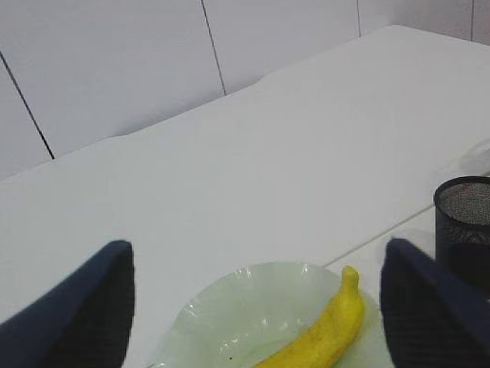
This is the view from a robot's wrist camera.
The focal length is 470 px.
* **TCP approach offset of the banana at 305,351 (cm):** 24.8
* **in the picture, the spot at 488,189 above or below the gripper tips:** above
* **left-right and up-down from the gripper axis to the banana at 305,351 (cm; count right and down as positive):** (+5.0, +26.7)
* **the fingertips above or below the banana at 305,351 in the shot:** above
